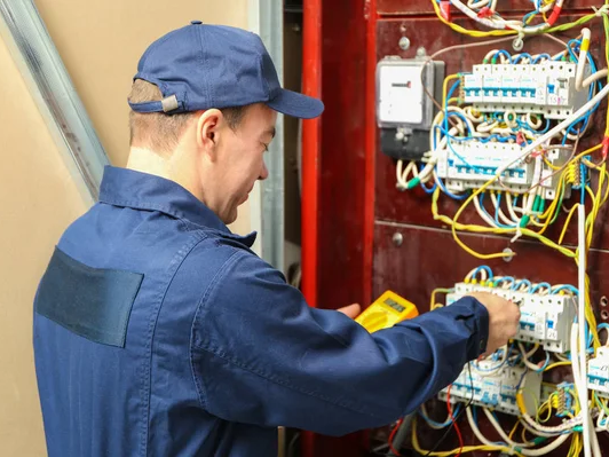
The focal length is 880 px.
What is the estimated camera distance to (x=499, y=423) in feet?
6.96

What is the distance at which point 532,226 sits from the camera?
2.00m

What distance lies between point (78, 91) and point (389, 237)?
0.87 meters

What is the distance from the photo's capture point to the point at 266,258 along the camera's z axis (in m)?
2.24

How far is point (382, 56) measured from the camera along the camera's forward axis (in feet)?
7.20

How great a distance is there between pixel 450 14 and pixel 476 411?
95 cm

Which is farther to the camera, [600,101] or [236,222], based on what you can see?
[236,222]

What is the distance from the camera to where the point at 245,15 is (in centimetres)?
216

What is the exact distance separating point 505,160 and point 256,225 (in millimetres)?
647

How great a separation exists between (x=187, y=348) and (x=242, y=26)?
1.07 metres

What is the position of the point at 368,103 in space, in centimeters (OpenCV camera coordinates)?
(16, -32, 227)

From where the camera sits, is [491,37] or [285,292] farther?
[491,37]

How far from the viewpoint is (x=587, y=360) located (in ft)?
6.24

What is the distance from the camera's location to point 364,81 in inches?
88.8

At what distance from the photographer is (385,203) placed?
2.27m

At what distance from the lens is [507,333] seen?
183cm

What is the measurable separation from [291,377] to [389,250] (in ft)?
3.14

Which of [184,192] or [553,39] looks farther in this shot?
[553,39]

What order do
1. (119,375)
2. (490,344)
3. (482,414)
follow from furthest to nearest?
1. (482,414)
2. (490,344)
3. (119,375)

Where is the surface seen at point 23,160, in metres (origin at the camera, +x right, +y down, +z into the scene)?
(-0.57, -0.14, 1.78)

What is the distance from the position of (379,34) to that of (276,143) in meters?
0.37

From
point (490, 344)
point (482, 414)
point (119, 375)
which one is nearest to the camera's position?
point (119, 375)

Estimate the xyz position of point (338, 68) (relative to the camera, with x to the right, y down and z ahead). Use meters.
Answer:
(0.08, -0.40, 2.18)
